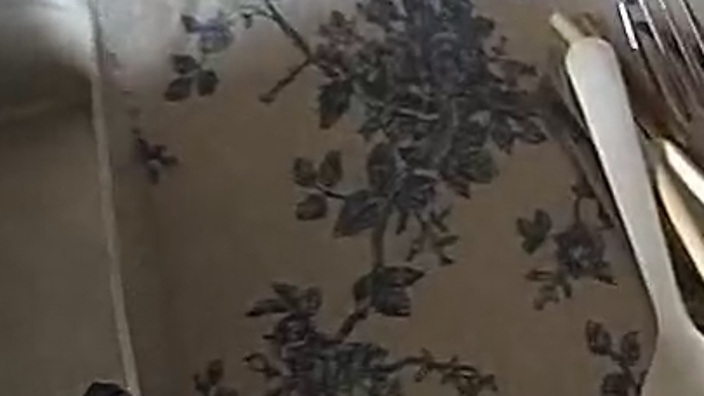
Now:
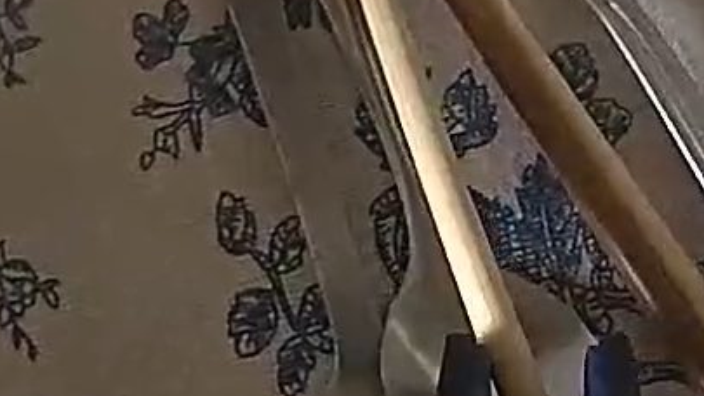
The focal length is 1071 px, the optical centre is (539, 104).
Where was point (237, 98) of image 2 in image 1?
[589, 267]
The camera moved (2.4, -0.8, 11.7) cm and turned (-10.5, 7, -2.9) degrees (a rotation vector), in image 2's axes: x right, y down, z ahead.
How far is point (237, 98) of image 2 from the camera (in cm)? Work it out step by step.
In image 1: (589, 267)
Lens distortion: too large to triangulate
Depth ≈ 15.9 cm
